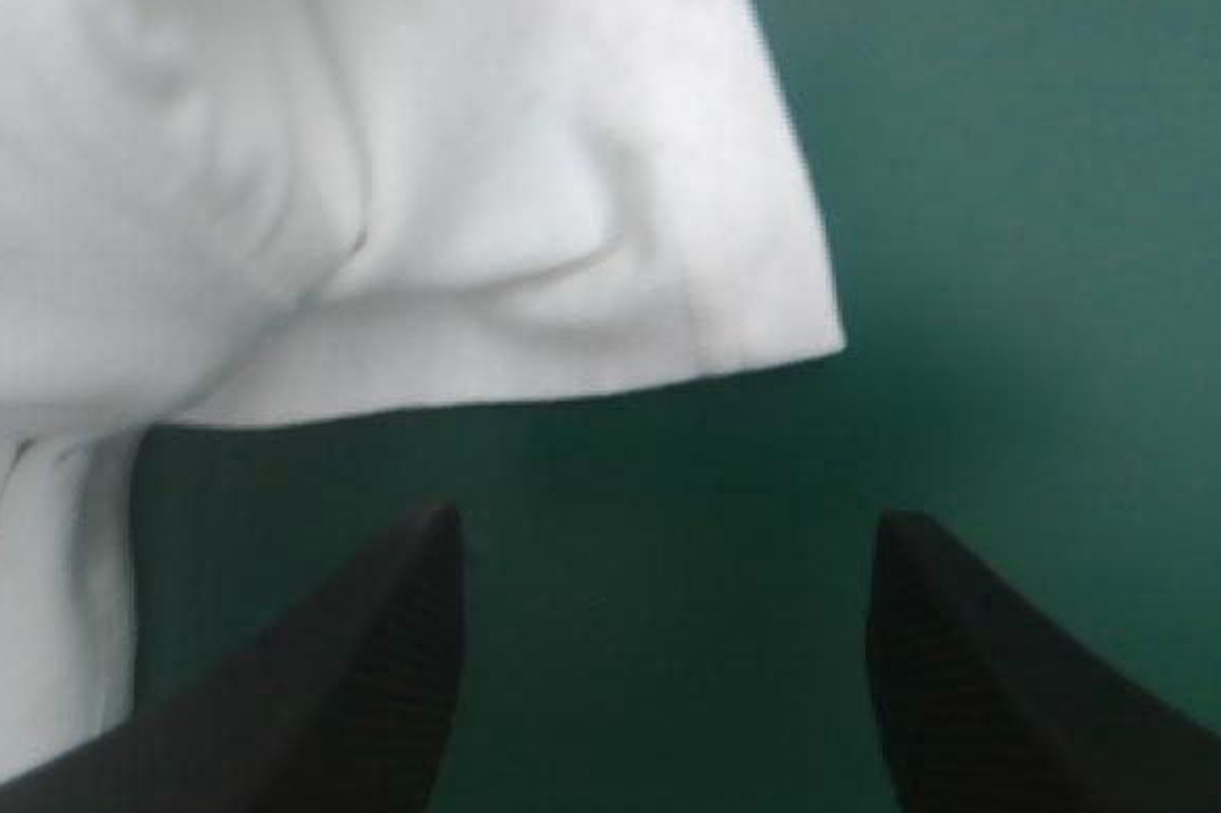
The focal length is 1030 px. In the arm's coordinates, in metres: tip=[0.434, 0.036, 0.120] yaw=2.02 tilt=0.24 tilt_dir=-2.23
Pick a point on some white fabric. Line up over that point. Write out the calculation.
White fabric: pixel (477, 55)
Spot straight below the gripper: (688, 480)
Error right in the image ≈ -0.030 m
Error up in the image ≈ 0.064 m
Image right, in the arm's axes = (cos(yaw), sin(yaw)) = (cos(2.02), sin(2.02)) = (-0.434, 0.901)
Image up, in the arm's axes = (-sin(yaw), cos(yaw)) = (-0.901, -0.434)
Move = error right × image right + error up × image up = -0.030 × (-0.434, 0.901) + 0.064 × (-0.901, -0.434) = (-0.045, -0.055) m
Target = tip + move = (0.434, 0.036) + (-0.045, -0.055) = (0.389, -0.019) m
Distance to move = √((-0.045)² + (-0.055)²) = 0.071 m
Lined up already (within 0.02 m)? 0.071 ≥ 0.02, so no
